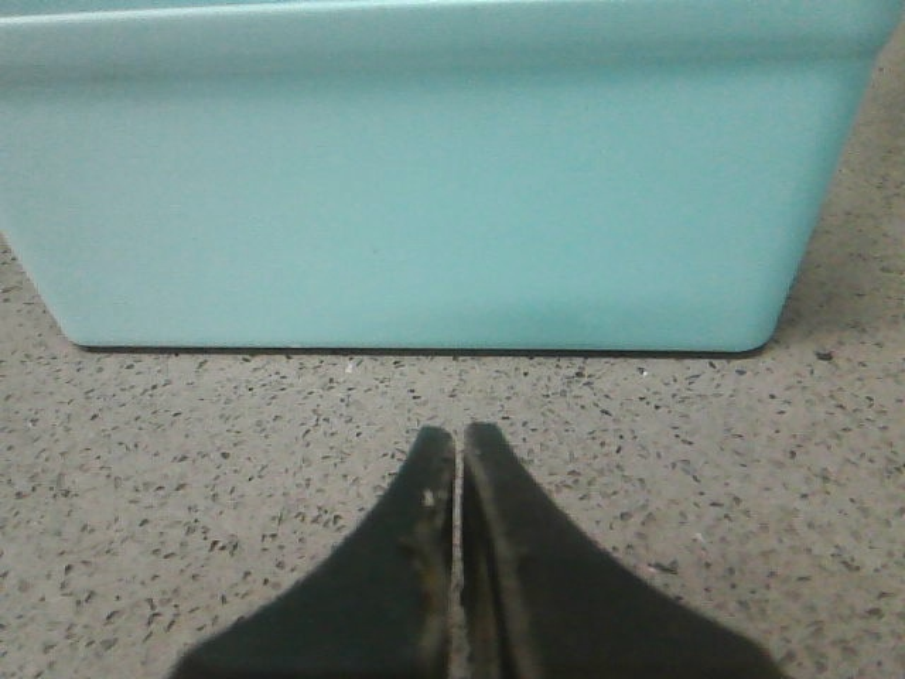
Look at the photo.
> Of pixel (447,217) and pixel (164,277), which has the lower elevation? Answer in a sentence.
It's pixel (164,277).
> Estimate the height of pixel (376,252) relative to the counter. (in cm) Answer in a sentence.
It's 4.2 cm up.
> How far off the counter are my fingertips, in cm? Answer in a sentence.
The drop is 4.8 cm.
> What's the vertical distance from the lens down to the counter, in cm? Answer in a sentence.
The camera is at 14.3 cm.
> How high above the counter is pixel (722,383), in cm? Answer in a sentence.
It's 0.0 cm up.
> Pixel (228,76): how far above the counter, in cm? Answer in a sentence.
Its height is 9.2 cm.
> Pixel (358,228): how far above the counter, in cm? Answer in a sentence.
It's 5.0 cm up.
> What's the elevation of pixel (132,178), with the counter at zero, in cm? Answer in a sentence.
Its height is 6.6 cm.
